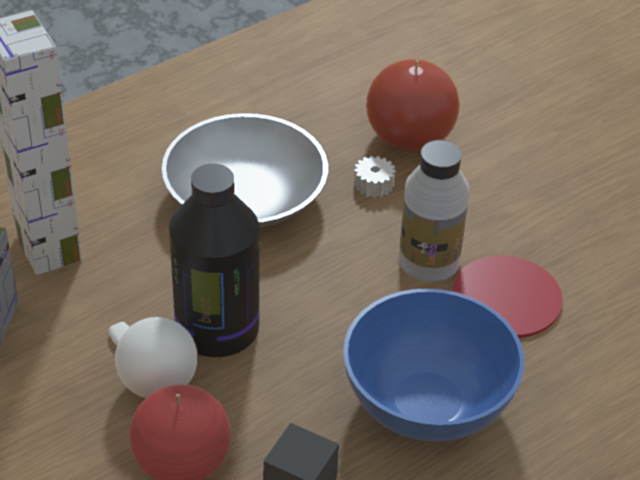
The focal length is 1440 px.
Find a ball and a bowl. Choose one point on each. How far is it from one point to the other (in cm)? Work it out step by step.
Ball: at (155, 356), depth ≈ 99.8 cm
Bowl: at (433, 363), depth ≈ 106.3 cm
Difference across the image ≈ 19.8 cm
Depth difference = 106.3 − 99.8 = 6.5 cm
Total distance = √(difference across the image² + depth difference²) = √(19.8² + 6.5²) = 20.8 cm
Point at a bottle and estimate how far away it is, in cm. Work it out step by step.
Pixel: (216, 264)
Edge pixels: (171, 262), (259, 258)
Size in pixels = √((259 − 171)² + (262 − 258)²) = 88 px
Real size ≈ 6.2 cm
Distance = focal length × real size / size in pixels = 1440 × 6.2 / 88 = 101.5 cm
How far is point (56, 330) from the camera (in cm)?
108.3
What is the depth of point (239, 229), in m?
0.999
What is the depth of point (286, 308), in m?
1.106
